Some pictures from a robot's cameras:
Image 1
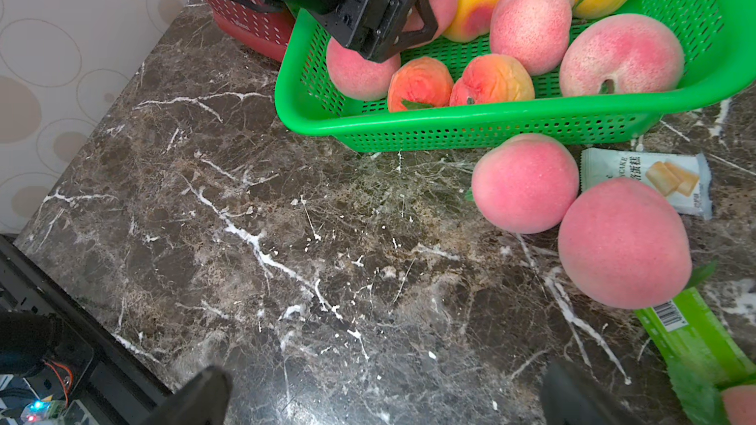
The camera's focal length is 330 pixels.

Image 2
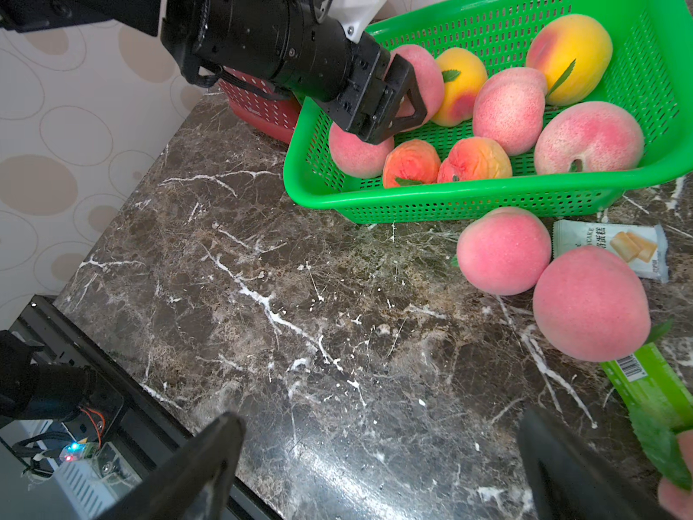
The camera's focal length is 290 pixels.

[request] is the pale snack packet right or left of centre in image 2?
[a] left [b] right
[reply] [b]
